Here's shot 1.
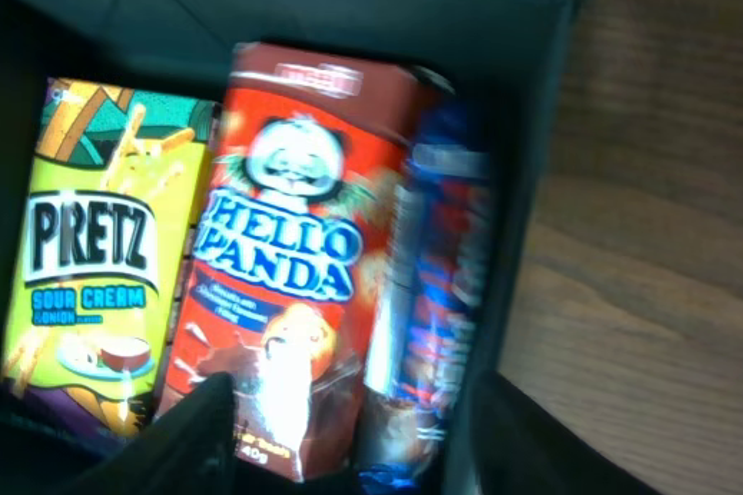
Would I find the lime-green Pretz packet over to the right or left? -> left
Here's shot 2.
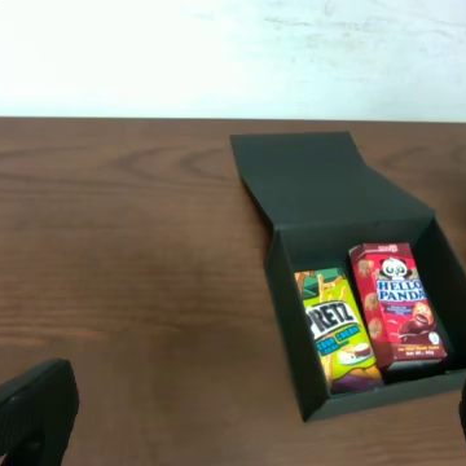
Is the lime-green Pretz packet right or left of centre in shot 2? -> right
